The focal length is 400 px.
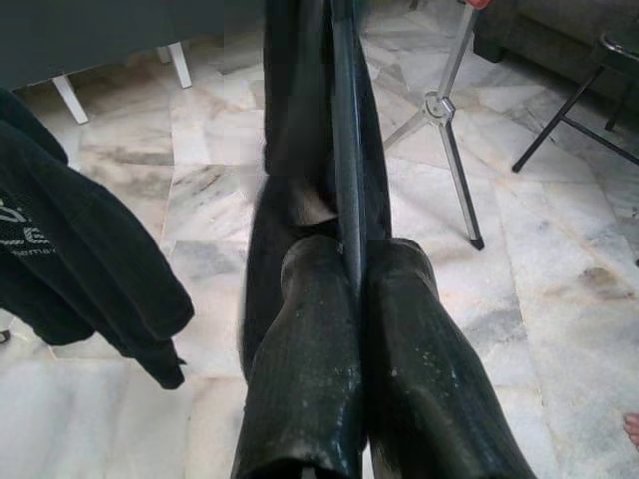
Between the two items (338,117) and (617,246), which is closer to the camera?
(338,117)

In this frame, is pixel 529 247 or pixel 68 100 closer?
pixel 529 247

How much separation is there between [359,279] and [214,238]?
3.367ft

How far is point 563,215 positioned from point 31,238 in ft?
3.898

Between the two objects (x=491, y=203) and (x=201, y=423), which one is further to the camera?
(x=491, y=203)

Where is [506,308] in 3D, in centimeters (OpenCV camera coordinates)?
(43.3, 15.3, 91.8)

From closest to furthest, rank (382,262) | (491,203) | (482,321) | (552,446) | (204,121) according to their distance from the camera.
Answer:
(382,262)
(552,446)
(482,321)
(491,203)
(204,121)

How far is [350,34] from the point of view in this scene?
8.7cm

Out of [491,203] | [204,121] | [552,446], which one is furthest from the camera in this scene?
[204,121]

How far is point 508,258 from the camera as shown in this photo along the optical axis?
3.289 ft

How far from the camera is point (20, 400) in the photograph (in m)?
0.812

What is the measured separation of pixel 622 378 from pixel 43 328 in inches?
42.43

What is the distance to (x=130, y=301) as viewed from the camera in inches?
17.85

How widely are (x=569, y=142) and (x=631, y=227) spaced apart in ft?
1.174

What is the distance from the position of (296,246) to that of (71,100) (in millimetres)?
1558

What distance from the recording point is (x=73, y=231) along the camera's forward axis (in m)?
0.379

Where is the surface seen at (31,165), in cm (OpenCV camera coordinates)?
(-24.7, -6.7, 33.8)

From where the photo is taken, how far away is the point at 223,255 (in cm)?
102.3

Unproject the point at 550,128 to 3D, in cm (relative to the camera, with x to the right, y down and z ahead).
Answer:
(65.0, -32.4, 111.2)

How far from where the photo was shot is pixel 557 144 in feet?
4.163

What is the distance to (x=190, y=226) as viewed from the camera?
1.089 meters

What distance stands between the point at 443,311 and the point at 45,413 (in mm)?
987

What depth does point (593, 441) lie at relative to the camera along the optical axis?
0.740 meters
